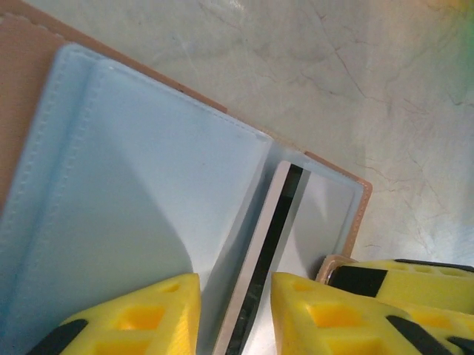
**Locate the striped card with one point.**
(278, 214)

